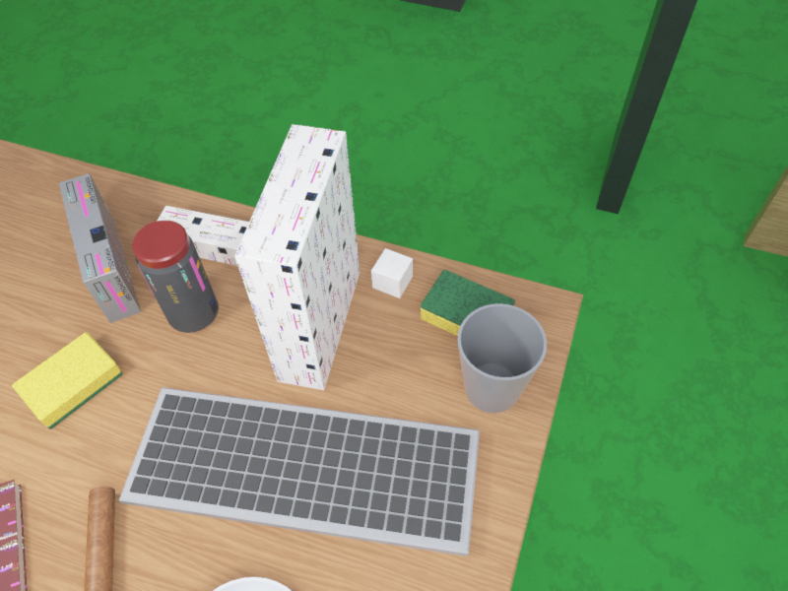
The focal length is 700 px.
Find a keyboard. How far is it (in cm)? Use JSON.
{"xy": [307, 470], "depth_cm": 72.1}
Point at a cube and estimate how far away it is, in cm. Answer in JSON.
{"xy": [392, 273], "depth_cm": 83.7}
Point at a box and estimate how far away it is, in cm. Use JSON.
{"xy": [302, 255], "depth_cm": 61.3}
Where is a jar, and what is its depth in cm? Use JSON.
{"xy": [175, 275], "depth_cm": 74.3}
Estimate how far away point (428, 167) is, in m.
2.08
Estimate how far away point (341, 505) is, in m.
0.70
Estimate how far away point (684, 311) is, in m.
1.77
